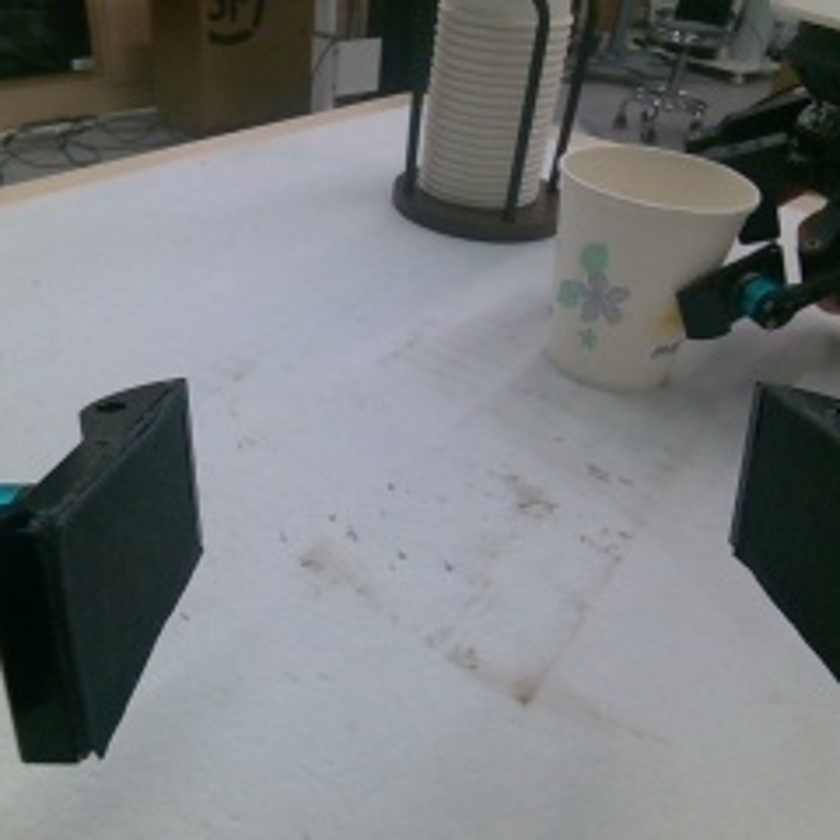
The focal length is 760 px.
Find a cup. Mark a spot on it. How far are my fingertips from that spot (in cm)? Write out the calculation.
Where the fingertips would meet: pixel (464, 469), depth ≈ 11.4 cm
Cup: pixel (673, 232), depth ≈ 26.5 cm
Ahead = object depth − fingertip depth = 26.5 − 11.4 = 15.1 cm
Right of the fingertips ≈ 8.6 cm
Down from the fingertips ≈ -7.3 cm
Distance = √(ahead² + right² + down²) = √(15.1² + 8.6² + (-7.3)²) = 18.8 cm
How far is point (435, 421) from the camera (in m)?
0.282
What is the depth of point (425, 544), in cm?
23.0
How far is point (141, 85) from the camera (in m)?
2.803
